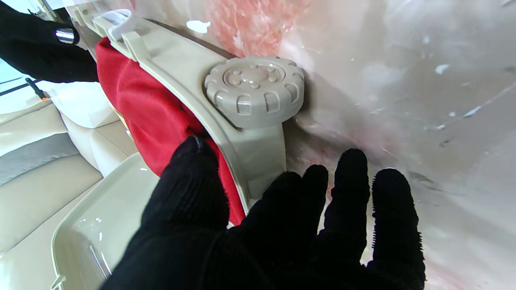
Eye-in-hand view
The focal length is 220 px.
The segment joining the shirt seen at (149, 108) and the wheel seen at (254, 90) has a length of 3.6 inches.
